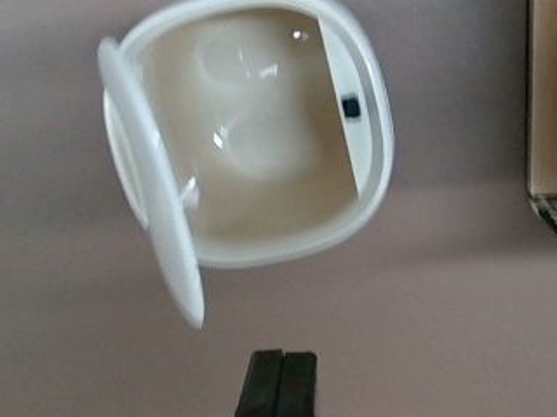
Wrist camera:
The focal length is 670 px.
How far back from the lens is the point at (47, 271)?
Roughly 0.508 m.
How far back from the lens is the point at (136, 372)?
Roughly 0.529 m.
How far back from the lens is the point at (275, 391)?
Roughly 0.132 m.
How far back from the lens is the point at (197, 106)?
Roughly 0.451 m.
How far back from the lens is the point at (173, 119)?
Roughly 0.448 m.
